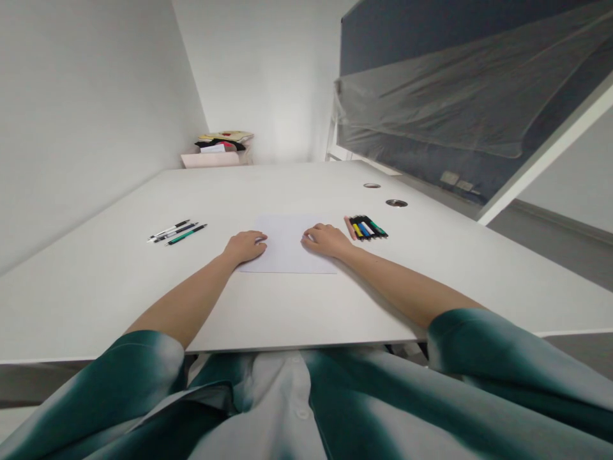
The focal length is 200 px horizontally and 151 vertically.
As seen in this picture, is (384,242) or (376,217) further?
(376,217)

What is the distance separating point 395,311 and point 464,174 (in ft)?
2.488

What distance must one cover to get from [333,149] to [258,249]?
1859 mm

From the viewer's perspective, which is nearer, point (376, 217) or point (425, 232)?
point (425, 232)

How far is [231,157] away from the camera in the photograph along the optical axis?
1422 millimetres

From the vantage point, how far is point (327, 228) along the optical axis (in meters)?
0.515

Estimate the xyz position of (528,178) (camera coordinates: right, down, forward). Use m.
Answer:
(0.548, -0.170, 0.603)

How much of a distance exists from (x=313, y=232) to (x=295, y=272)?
147mm

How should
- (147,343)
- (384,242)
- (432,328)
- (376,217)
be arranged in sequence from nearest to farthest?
(147,343) → (432,328) → (384,242) → (376,217)

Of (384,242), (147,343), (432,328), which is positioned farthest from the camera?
(384,242)

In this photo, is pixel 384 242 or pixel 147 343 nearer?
pixel 147 343

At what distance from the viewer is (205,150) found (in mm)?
1599

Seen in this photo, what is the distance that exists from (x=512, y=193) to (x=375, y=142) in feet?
2.861

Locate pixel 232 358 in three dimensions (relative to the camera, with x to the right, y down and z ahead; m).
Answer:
(-0.128, 0.294, 0.323)

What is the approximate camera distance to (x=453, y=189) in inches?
34.42

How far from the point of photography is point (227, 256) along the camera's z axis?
0.386m

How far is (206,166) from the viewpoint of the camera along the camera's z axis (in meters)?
1.411

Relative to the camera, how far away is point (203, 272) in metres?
0.341

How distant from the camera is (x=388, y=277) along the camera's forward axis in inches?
14.76

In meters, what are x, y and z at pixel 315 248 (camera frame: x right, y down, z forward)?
(0.018, 0.056, 0.470)

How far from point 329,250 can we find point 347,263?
0.172 ft

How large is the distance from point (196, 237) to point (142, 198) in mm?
452

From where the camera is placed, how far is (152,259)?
1.353 feet
